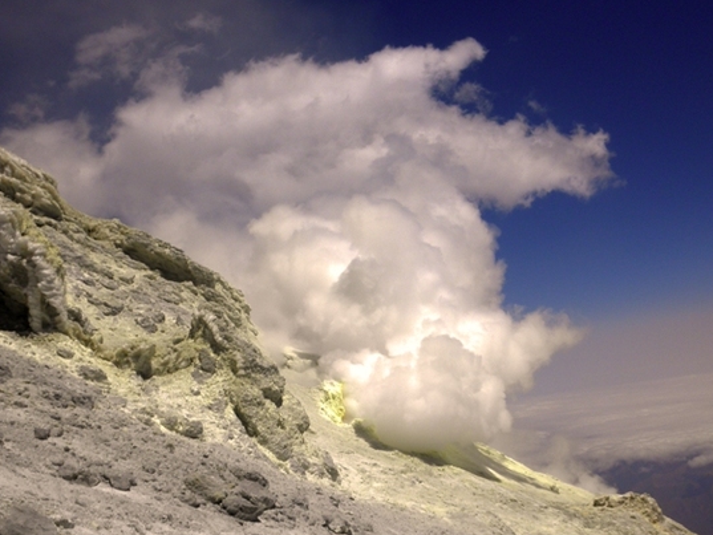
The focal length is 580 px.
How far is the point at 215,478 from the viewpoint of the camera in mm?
11569

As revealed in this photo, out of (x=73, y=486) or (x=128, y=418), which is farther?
(x=128, y=418)

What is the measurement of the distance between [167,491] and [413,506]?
26.7 feet

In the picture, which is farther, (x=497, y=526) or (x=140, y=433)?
(x=497, y=526)

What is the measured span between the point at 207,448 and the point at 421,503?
274 inches

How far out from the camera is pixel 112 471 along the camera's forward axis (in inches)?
402

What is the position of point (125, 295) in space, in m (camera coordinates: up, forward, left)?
(-0.99, 20.20, 7.88)

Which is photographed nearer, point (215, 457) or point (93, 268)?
point (215, 457)

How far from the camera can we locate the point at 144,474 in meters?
10.7

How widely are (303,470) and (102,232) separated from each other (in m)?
12.8

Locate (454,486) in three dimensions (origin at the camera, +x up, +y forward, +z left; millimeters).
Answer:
(-7682, 19703, -3442)

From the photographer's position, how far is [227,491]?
1102 cm

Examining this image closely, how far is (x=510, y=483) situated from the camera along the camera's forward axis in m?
23.9

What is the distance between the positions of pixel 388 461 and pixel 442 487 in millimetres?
2531

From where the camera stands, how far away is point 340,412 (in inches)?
1037

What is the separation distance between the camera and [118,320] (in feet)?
60.5

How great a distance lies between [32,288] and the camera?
15102 mm

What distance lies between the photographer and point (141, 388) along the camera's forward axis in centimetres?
1507

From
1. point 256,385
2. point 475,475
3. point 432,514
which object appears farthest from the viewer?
point 475,475

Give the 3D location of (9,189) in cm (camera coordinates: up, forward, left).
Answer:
(254, 1990, 1142)

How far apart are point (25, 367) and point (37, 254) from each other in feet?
11.7

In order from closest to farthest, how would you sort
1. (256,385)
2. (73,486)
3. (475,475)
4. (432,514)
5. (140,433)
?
(73,486) → (140,433) → (432,514) → (256,385) → (475,475)

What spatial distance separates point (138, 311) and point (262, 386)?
4.91 meters
